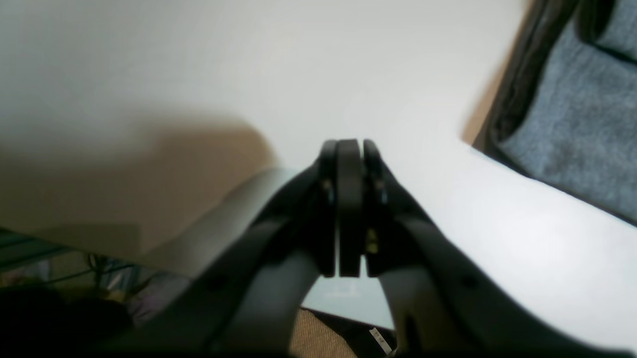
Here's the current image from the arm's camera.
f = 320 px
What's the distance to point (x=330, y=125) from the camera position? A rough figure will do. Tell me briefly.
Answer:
Around 16 centimetres.
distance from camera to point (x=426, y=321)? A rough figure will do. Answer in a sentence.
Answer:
The depth is 7 centimetres.
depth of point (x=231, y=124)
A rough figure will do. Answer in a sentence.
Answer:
I'd estimate 16 centimetres.
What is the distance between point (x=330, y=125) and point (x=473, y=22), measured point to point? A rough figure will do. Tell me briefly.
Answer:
Approximately 9 centimetres.
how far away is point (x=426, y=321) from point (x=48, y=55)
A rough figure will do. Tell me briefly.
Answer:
20 centimetres or so.
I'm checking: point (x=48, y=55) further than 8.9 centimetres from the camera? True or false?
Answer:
True.
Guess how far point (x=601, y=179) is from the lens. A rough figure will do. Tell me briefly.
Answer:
15 centimetres, roughly.
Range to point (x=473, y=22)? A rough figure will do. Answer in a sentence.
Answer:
Its depth is about 16 centimetres.
